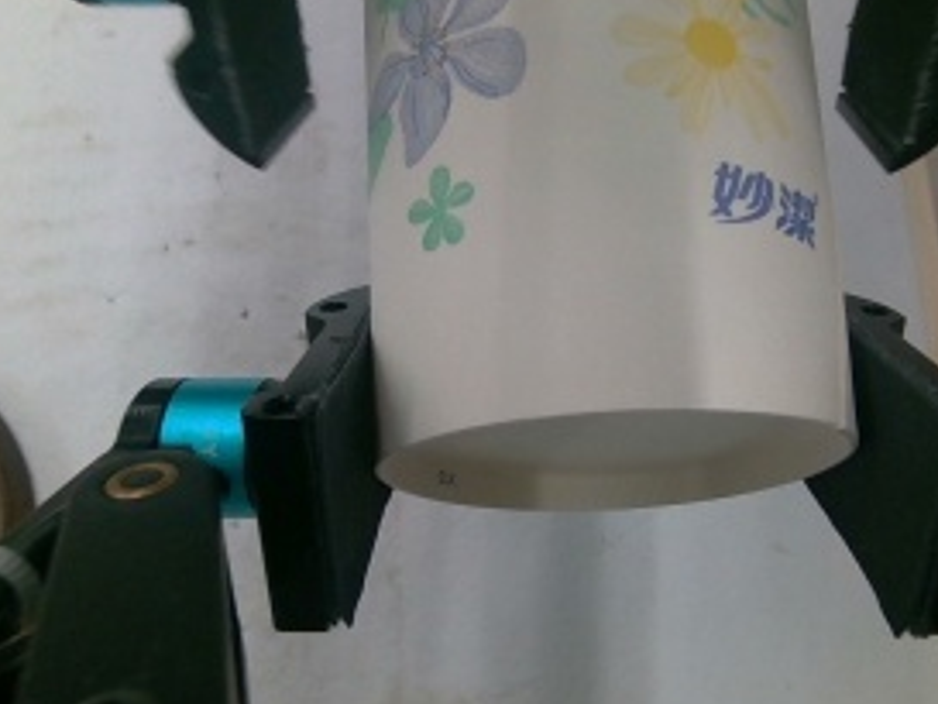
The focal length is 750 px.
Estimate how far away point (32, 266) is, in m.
0.20
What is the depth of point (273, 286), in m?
0.20
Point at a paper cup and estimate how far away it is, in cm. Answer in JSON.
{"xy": [613, 341], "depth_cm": 6.1}
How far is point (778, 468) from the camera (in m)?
0.08
